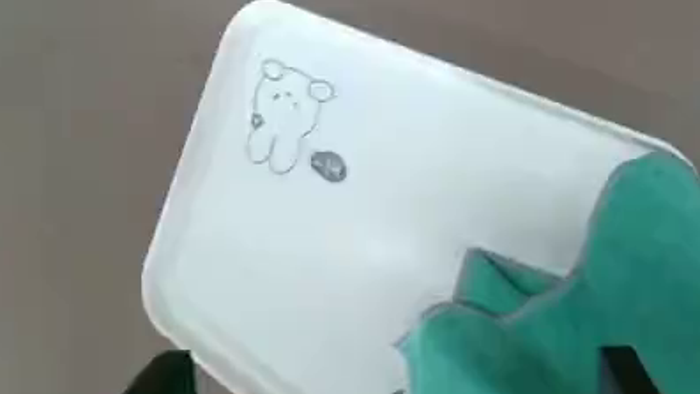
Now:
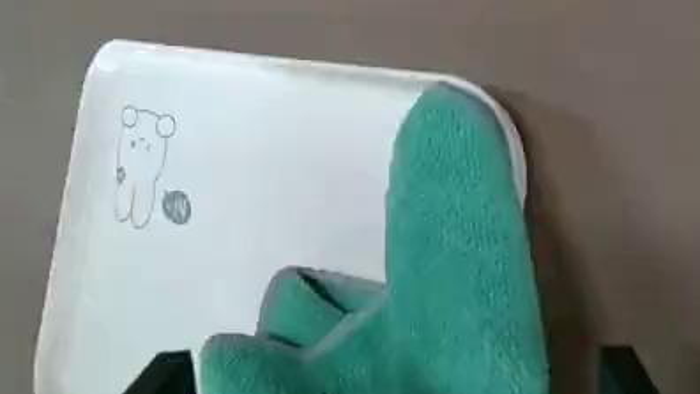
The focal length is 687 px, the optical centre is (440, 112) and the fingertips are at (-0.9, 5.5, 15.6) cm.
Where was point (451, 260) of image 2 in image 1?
[672, 285]
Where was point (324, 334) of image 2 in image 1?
[516, 308]
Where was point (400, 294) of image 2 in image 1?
[614, 297]
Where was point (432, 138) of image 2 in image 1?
[659, 195]
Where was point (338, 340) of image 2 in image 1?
[531, 314]
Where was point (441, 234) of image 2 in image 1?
[663, 264]
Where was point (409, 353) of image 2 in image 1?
[615, 339]
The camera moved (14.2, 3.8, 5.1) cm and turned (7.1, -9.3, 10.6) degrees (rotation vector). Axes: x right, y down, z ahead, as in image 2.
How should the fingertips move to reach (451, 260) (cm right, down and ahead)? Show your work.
Match in image 1: (672, 285)
Lens distortion: small
Without the rotation = (672, 285) rotated by (-7.1, 9.3, -10.6) degrees = (857, 333)
Parallax in x = 857 − 451 = 406 px
Pixels from centre = 857 − 440 = 417 px
Depth = (focal length × move right − pixels from centre × move ahead) / parallax = (687 × 14.2 − 417 × 5.1) / 406 = (9755.4 − 2126.7) / 406 = 7628.7 / 406 = 18.8 cm
Right of the camera = (x − centre x) × depth / focal length = (451 − 440) × 18.8 / 687 = 0.3 cm
Down from the camera = (y − centre y) × depth / focal length = (260 − 112) × 18.8 / 687 = 4.1 cm
Offset = (right, down, depth) − fingertips = (0.3, 4.1, 18.8) − (-0.9, 5.5, 15.6) = (1.2, -1.4, 3.2) cm
Between the fingers? no
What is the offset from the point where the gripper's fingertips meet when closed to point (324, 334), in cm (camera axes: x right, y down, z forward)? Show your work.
Match in image 1: (516, 308)
Lens distortion: small
Without the rotation = (516, 308) rotated by (-7.1, 9.3, -10.6) degrees = (684, 383)
Parallax in x = 684 − 324 = 360 px
Pixels from centre = 684 − 440 = 244 px
Depth = (focal length × move right − pixels from centre × move ahead) / parallax = (687 × 14.2 − 244 × 5.1) / 360 = (9755.4 − 1244.4) / 360 = 8511 / 360 = 23.6 cm
Right of the camera = (x − centre x) × depth / focal length = (324 − 440) × 23.6 / 687 = -4.0 cm
Down from the camera = (y − centre y) × depth / focal length = (334 − 112) × 23.6 / 687 = 7.6 cm
Offset = (right, down, depth) − fingertips = (-4.0, 7.6, 23.6) − (-0.9, 5.5, 15.6) = (-3.1, 2.1, 8.0) cm
Between the fingers? no
